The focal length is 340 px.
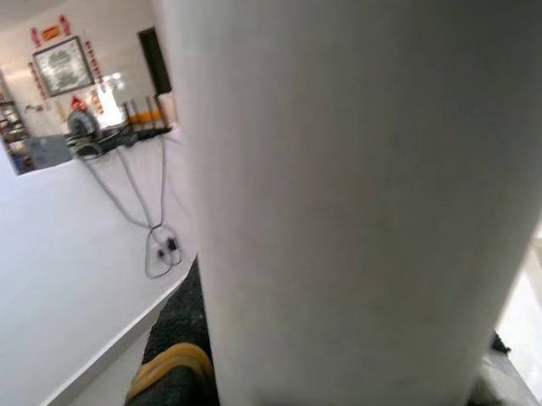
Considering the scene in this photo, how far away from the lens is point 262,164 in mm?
43

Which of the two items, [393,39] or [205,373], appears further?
[205,373]

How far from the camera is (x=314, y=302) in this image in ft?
0.159

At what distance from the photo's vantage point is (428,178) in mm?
43

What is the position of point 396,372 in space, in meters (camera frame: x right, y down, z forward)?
(0.019, 0.027, 0.053)

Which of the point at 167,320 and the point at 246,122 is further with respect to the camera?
the point at 167,320

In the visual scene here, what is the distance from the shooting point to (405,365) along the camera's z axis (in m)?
0.052

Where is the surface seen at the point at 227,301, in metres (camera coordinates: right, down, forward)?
(-0.007, 0.017, 0.055)

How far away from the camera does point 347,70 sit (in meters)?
0.039

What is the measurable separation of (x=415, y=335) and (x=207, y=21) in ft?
0.168

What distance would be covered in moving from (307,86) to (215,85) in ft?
0.037

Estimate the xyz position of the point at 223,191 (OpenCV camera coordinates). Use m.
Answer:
(-0.007, -0.001, 0.049)

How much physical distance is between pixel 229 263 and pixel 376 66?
3.5 centimetres

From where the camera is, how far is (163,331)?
68mm

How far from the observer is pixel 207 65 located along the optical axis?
1.63 inches

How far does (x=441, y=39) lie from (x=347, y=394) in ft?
0.171

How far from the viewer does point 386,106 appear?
4.0 centimetres

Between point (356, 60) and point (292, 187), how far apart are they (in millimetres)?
17

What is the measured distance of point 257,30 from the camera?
0.039 metres

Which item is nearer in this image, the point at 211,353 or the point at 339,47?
the point at 339,47
